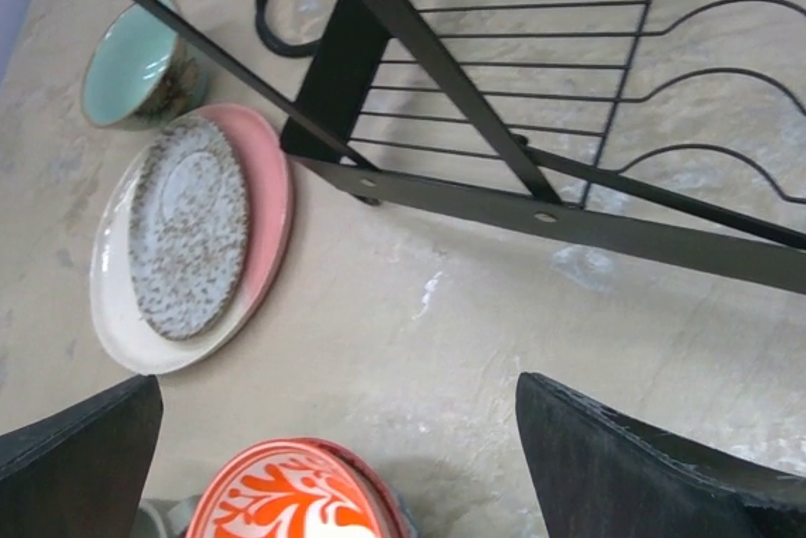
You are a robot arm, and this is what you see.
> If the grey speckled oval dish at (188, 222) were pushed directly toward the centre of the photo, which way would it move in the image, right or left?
right
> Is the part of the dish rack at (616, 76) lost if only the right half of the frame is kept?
no
